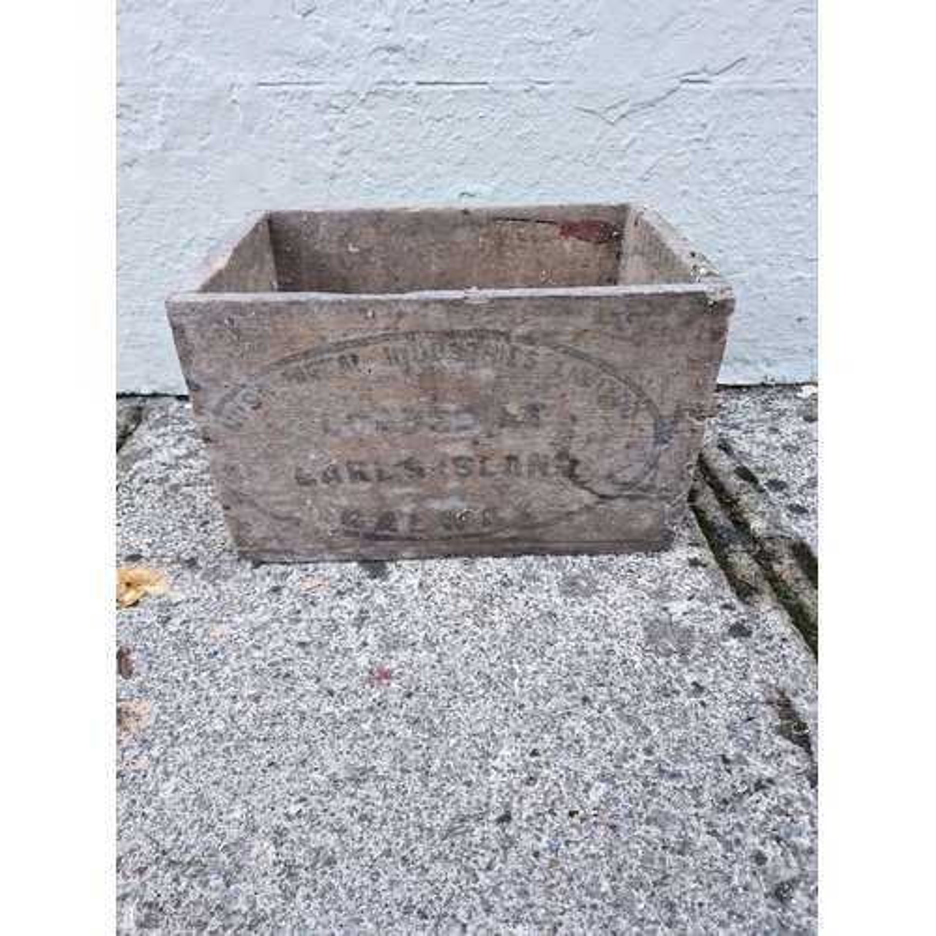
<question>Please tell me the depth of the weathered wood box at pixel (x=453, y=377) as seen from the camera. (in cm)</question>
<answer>~82.9 cm</answer>
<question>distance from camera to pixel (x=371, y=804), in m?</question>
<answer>~0.726 m</answer>
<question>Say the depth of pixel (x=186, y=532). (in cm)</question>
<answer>~97.6 cm</answer>
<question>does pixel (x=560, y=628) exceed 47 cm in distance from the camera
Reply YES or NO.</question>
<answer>YES</answer>
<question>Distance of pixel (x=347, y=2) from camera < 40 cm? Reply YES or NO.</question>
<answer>NO</answer>
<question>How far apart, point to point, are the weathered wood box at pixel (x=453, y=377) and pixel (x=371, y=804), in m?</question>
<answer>~0.331 m</answer>
